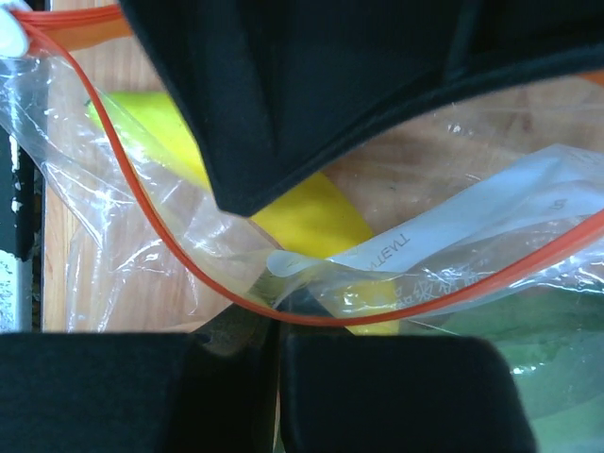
How far off is the surface at (x=299, y=193) from whoever took this picture in inches?
Answer: 5.9 inches
Of the surface at (x=466, y=361) and the surface at (x=570, y=124), which lies nearer to the camera?
Answer: The surface at (x=466, y=361)
Which one's nearer, the surface at (x=243, y=237) or the surface at (x=243, y=111)?
Answer: The surface at (x=243, y=111)
Would you say the surface at (x=428, y=327) is behind the surface at (x=242, y=80), depth-wise, from the camera's view? Yes or no?
Answer: Yes
Based on this photo, what's the distance between the surface at (x=466, y=361) and the surface at (x=299, y=193) in inches?
Answer: 4.8 inches
